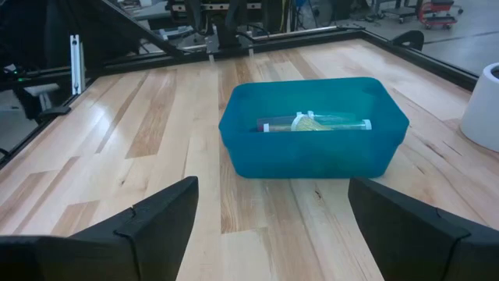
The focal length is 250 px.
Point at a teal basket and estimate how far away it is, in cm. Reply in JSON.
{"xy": [347, 153], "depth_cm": 24.9}
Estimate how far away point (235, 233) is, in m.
0.24
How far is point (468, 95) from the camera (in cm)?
38.6
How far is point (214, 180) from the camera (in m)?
0.30
